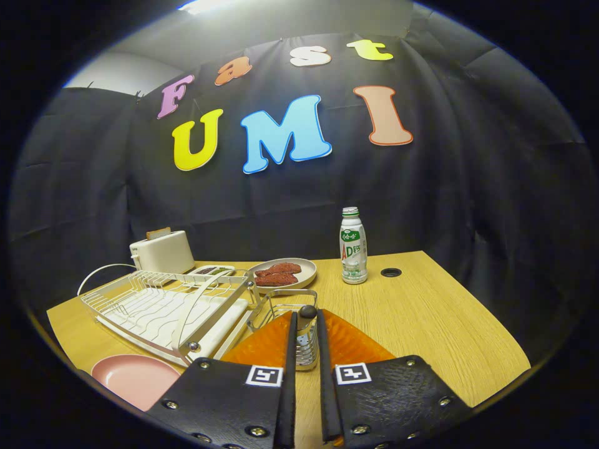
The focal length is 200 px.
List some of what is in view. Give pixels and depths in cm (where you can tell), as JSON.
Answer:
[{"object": "bottle", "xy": [352, 247], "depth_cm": 43.1}, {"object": "spoon", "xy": [306, 313]}, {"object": "pink plate", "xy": [133, 376]}, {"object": "toaster", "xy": [163, 251], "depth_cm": 57.2}]

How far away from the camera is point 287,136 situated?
0.660m

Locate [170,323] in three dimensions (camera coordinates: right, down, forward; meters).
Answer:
(-0.264, 0.226, 0.304)

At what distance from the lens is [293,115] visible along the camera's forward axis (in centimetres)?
63.9

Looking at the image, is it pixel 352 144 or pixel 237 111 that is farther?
pixel 237 111

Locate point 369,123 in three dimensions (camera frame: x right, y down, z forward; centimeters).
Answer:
(22.9, -38.9, 57.6)

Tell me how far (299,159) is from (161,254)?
1.941 feet

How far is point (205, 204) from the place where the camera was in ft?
2.637

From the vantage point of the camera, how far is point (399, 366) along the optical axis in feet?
0.188

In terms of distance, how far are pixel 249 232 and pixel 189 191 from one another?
36.9 cm

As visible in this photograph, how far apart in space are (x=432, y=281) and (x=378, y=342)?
247 mm

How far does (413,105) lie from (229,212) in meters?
0.853

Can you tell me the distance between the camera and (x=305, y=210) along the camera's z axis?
0.690 metres

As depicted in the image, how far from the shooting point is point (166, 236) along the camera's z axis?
604 mm

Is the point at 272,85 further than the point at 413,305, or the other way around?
the point at 272,85

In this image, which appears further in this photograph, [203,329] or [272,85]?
[272,85]

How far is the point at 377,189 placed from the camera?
0.615 meters

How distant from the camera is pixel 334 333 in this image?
0.103 m
